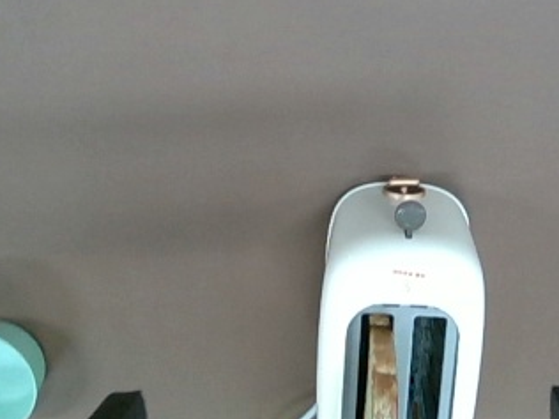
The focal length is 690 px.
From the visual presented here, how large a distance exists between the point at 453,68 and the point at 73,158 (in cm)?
37.9

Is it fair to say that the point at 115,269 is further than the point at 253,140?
Yes

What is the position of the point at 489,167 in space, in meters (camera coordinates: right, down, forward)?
(0.203, -0.040, 0.641)

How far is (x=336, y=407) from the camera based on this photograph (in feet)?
1.883

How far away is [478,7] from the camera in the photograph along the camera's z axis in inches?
23.36

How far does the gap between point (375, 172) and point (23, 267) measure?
1.230 ft

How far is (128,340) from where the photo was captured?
2.517 ft

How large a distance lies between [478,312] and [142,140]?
1.182ft

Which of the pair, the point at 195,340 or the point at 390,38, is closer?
the point at 390,38

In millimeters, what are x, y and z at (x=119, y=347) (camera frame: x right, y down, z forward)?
(-164, 143, 772)

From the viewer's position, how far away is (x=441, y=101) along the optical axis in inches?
24.70

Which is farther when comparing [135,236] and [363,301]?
[135,236]

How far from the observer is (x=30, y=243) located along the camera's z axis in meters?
0.746

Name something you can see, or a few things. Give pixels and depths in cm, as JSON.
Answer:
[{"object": "toaster", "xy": [404, 335], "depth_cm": 53.9}]

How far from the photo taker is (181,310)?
0.745 meters

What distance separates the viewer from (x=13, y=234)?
2.445 feet

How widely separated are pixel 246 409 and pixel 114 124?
0.334m

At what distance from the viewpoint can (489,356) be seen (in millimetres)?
709
